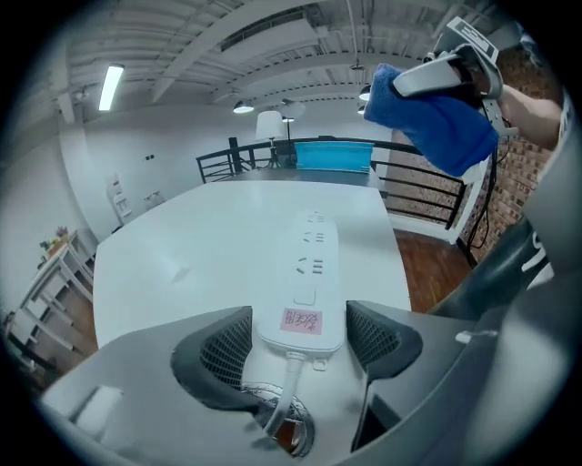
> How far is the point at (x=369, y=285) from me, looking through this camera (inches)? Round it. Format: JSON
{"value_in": 5}
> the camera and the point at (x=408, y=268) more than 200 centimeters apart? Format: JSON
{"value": false}
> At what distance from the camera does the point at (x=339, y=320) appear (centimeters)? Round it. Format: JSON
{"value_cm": 7}
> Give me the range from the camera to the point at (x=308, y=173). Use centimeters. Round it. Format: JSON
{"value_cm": 63}
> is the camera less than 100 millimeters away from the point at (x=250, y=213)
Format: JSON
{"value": false}
